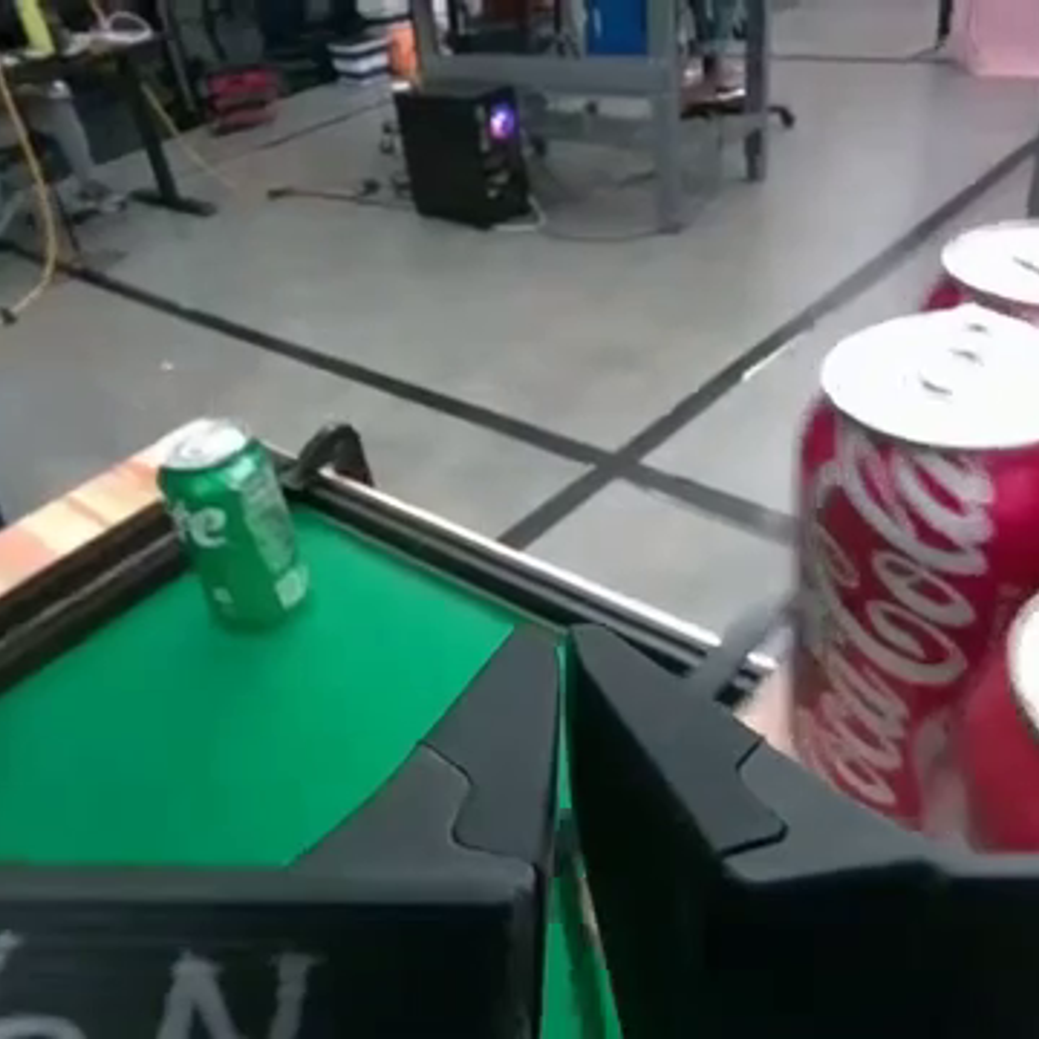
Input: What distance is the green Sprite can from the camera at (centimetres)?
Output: About 52.2 centimetres.
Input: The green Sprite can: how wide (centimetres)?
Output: About 5.9 centimetres.
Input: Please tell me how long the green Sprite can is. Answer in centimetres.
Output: About 12.8 centimetres.
